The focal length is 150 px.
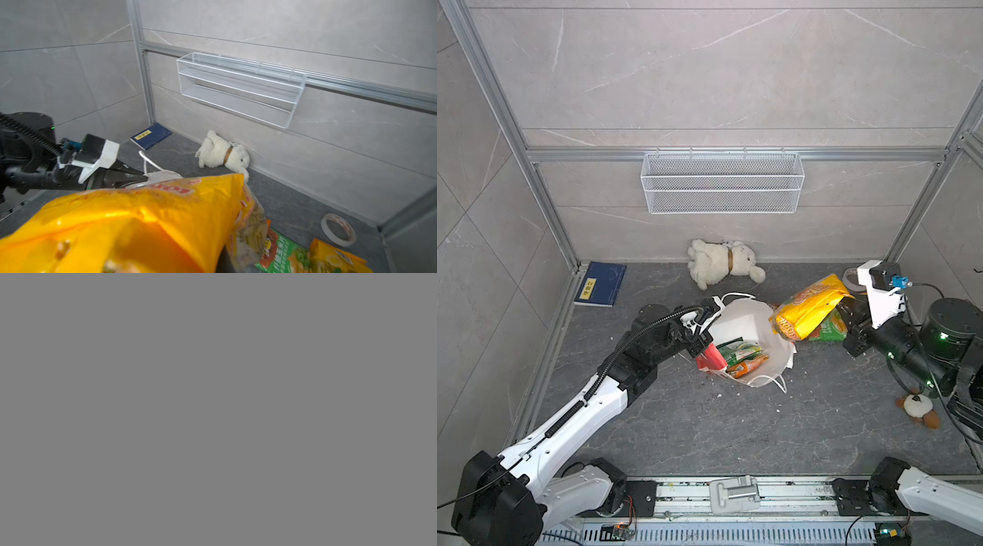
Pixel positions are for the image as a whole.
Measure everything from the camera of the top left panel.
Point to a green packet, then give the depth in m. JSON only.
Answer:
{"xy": [281, 255], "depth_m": 0.441}

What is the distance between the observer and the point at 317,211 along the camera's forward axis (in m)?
0.584

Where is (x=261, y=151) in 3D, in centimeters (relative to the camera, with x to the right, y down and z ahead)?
(24.0, 6.5, 70.4)

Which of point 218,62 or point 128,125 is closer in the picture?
point 218,62

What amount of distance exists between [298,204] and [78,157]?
0.696 metres

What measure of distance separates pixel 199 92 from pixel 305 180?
1.876 feet

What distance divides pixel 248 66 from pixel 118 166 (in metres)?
0.498

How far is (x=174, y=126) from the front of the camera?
952 millimetres

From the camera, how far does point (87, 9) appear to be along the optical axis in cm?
58.5

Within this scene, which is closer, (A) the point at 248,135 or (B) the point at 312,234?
(B) the point at 312,234

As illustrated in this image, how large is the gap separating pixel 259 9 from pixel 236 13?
3.00 inches

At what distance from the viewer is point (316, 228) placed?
53.6 cm

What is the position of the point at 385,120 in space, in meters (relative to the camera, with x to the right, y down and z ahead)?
(0.509, -0.044, 0.439)

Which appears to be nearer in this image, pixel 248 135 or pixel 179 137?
pixel 248 135

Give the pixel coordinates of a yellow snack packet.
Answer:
[141, 224]

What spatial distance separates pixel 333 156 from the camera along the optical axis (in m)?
0.554

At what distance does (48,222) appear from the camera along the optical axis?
0.207 ft

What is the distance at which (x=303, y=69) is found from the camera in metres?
0.481

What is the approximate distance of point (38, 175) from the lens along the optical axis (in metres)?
0.256

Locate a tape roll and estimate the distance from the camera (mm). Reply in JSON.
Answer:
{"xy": [338, 230], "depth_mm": 527}
